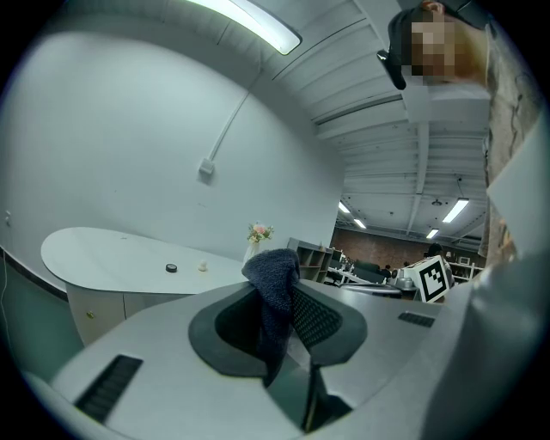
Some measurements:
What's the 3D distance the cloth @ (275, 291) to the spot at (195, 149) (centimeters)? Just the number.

101.2

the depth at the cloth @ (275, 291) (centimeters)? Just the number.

9.0

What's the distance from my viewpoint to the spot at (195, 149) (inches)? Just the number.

29.6

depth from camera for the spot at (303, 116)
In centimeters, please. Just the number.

134.3

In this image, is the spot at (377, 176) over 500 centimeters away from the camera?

Nope

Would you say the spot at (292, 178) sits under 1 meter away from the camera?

Nope

